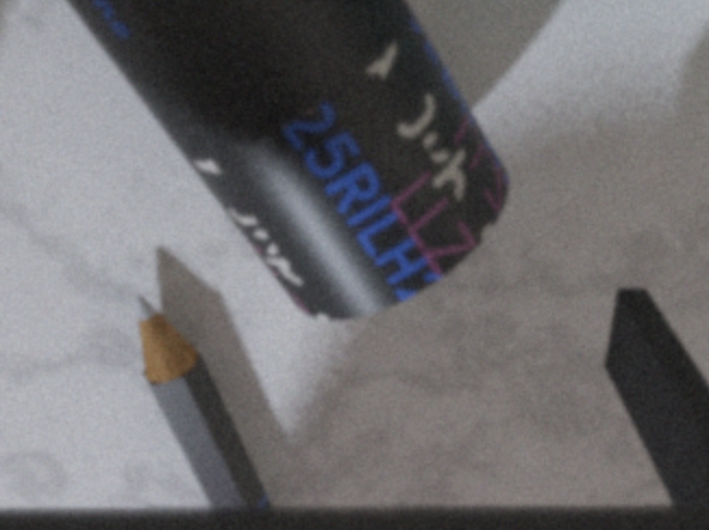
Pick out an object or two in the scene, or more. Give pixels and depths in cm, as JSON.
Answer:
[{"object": "battery", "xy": [262, 29], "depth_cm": 8.5}, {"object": "pencil", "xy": [196, 415], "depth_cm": 13.9}]

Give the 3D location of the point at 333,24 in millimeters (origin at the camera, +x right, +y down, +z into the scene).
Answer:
(-2, -25, 87)

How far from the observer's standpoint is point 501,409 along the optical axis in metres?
0.153

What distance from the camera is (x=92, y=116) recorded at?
123 millimetres

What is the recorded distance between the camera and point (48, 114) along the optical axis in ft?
0.401

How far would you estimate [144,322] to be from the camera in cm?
13.3

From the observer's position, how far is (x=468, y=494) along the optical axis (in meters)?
0.162

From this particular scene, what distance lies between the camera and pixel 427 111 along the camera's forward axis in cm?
9.6

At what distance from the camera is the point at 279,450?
6.13 inches

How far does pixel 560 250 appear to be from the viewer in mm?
137
